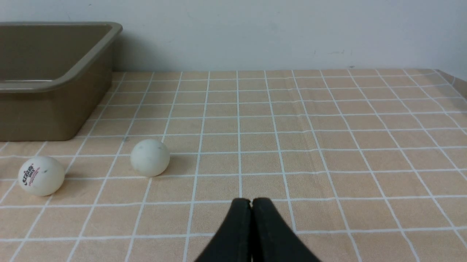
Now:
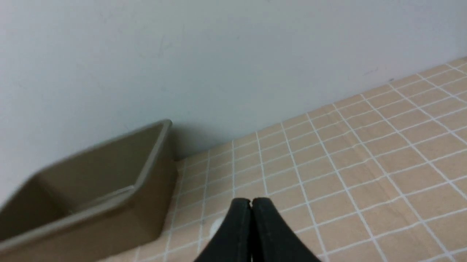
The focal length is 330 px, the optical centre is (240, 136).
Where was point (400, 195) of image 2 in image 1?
[325, 170]
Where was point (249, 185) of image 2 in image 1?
[186, 119]
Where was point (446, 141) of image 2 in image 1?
[380, 136]
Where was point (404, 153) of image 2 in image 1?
[341, 135]
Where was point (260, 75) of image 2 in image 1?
[233, 13]
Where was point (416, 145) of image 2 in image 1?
[353, 132]
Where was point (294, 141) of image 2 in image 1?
[244, 92]
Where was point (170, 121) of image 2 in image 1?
[120, 27]
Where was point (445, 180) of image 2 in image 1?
[368, 169]
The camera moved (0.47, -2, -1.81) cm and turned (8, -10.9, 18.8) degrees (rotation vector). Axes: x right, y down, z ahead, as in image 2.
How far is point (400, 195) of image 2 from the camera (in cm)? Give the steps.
Match in image 1: (325, 170)
Lens distortion: small
With the camera's turn undone = (325, 170) rotated by (-8, 10.9, -18.8) degrees = (413, 178)
Parallax in y = 178 - 195 = -17 px
Pixels from centre = 178 - 136 = 42 px
Depth = (focal length · move down - pixels from centre · move ahead) / parallax = (330 · (-2) - 42 · (-1.81)) / (-17) = (-660 - (-76.02)) / (-17) = -583.98 / (-17) = 34.4 cm
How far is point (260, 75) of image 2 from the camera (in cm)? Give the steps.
Match in image 1: (233, 13)
Lens distortion: small
With the camera's turn undone = (233, 13) rotated by (-8, 10.9, -18.8) degrees = (263, 61)
Parallax in y = 61 - 75 = -14 px
Pixels from centre = 61 - 136 = -75 px
Depth = (focal length · move down - pixels from centre · move ahead) / parallax = (330 · (-2) - (-75) · (-1.81)) / (-14) = (-660 - 135.75) / (-14) = -795.75 / (-14) = 56.8 cm
